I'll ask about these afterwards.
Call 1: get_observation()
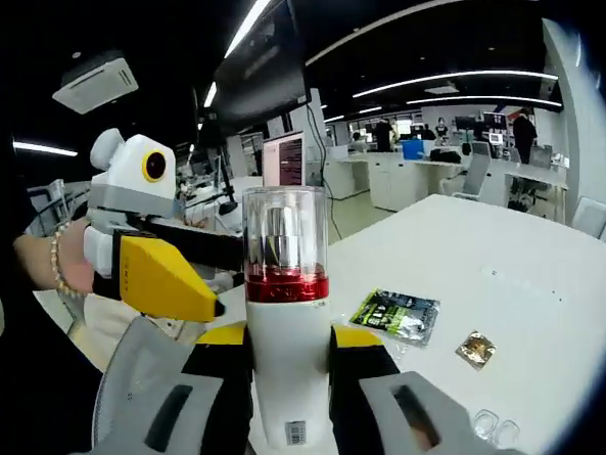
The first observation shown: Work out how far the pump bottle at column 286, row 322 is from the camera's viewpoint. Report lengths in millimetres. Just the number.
84
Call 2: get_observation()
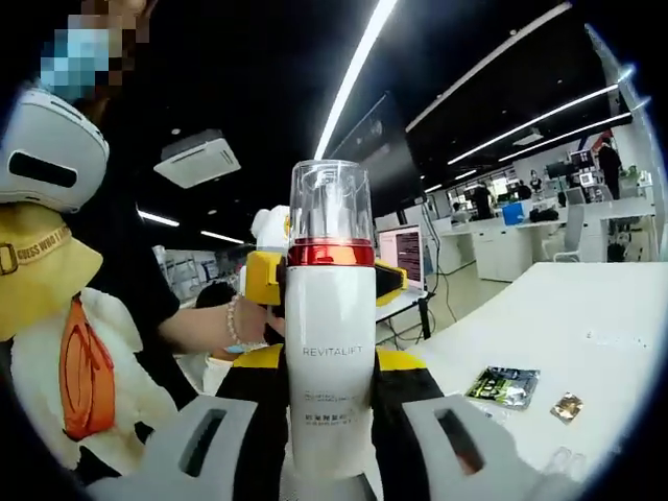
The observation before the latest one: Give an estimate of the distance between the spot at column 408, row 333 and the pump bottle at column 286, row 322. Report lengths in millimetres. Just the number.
337
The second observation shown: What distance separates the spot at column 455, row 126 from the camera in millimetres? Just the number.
3276
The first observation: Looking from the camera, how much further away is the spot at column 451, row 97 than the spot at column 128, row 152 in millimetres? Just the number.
3909
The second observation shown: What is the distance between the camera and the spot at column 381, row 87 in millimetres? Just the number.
2155
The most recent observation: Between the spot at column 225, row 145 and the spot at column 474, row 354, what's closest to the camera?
spot at column 474, row 354
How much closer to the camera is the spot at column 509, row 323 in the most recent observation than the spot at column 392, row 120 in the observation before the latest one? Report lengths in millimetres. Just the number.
4842
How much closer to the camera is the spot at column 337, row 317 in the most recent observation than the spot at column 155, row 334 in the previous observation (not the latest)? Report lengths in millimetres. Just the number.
157
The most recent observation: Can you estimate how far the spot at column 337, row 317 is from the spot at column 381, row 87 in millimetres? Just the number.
3006
